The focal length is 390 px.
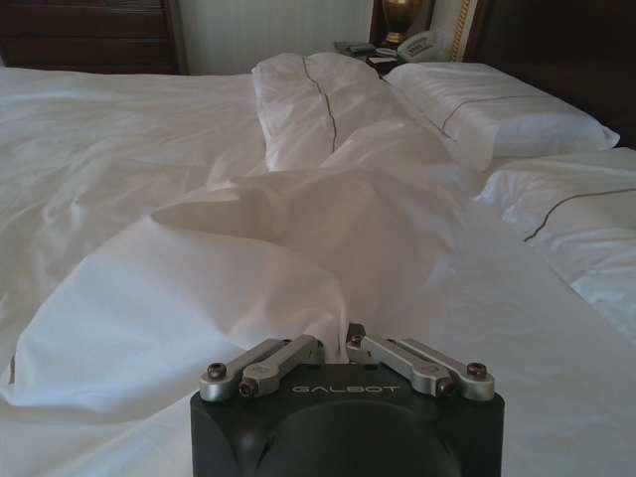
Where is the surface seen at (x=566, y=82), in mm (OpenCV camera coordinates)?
(822, -511, 1246)

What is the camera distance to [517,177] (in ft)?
2.737

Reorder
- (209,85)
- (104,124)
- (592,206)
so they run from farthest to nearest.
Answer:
(209,85) → (104,124) → (592,206)

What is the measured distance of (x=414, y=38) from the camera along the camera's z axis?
1916 mm

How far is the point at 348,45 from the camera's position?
86.41 inches

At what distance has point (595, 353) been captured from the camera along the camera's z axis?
569mm

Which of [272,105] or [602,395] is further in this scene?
[272,105]

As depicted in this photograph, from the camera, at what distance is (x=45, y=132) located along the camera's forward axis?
0.982 metres

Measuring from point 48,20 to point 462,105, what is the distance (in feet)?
9.030

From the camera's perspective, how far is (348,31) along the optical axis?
10.714 ft

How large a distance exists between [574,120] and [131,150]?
1200mm

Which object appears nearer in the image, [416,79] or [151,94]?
[151,94]

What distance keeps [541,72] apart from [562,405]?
49.77 inches

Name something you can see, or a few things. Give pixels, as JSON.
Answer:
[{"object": "cloth", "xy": [249, 269]}]

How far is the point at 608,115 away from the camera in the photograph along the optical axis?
111.0cm

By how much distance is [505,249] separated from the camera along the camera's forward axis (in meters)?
0.763

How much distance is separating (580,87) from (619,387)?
1037mm

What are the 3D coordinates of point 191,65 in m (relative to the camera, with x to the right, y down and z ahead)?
(-1.021, -1.477, 3.250)
